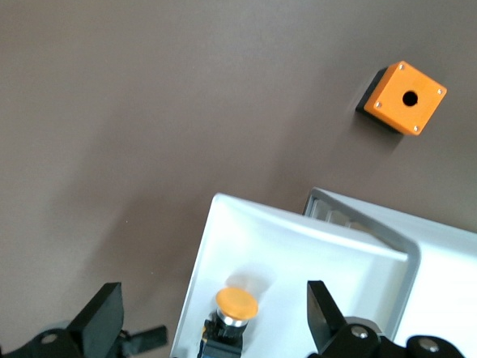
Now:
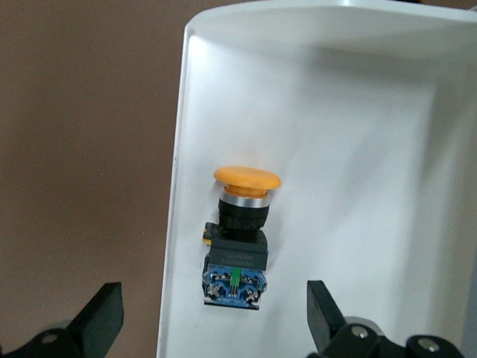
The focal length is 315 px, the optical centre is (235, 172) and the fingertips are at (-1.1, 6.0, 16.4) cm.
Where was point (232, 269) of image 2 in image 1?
out of view
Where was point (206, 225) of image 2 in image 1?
[205, 322]
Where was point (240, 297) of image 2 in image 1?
out of view
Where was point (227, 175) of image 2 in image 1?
[223, 303]
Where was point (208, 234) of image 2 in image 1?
[205, 329]
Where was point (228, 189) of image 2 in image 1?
[223, 310]
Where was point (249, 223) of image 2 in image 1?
[232, 334]
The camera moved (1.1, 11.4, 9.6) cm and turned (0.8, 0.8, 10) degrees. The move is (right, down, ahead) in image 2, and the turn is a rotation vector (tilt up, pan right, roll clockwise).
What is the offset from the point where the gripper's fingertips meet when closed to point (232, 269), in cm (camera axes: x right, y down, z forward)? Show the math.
Match in image 1: out of view, so can't triangulate
Depth by eye ~ 17.1 cm
Right of the camera = (x - centre x) * depth / focal length = (232 - 235) * 17.1 / 315 = -0.2 cm
Down from the camera = (y - centre y) * depth / focal length = (269 - 172) * 17.1 / 315 = 5.3 cm
From the fingertips = (right, down, depth) - fingertips = (-0.2, 5.3, 17.1) - (-1.1, 6.0, 16.4) = (0.9, -0.7, 0.7) cm
Would the fingertips close on that exact spot? maybe
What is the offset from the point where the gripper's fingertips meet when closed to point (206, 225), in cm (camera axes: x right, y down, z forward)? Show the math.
Match in image 1: (205, 322)
Lens distortion: small
With the camera's turn undone = (205, 322) rotated by (-0.8, -0.8, -10) degrees = (227, 331)
Parallax in y = 331 - 225 = 106 px
Pixels from centre = 331 - 172 = 159 px
Depth = (focal length * move down - pixels from centre * move ahead) / parallax = (315 * 11.4 - 159 * 9.6) / 106 = (3591 - 1526.4) / 106 = 2064.6 / 106 = 19.5 cm
Right of the camera = (x - centre x) * depth / focal length = (206 - 235) * 19.5 / 315 = -1.8 cm
Down from the camera = (y - centre y) * depth / focal length = (225 - 172) * 19.5 / 315 = 3.3 cm
From the fingertips = (right, down, depth) - fingertips = (-1.8, 3.3, 19.5) - (-1.1, 6.0, 16.4) = (-0.7, -2.7, 3.1) cm
Would the fingertips close on that exact spot? no
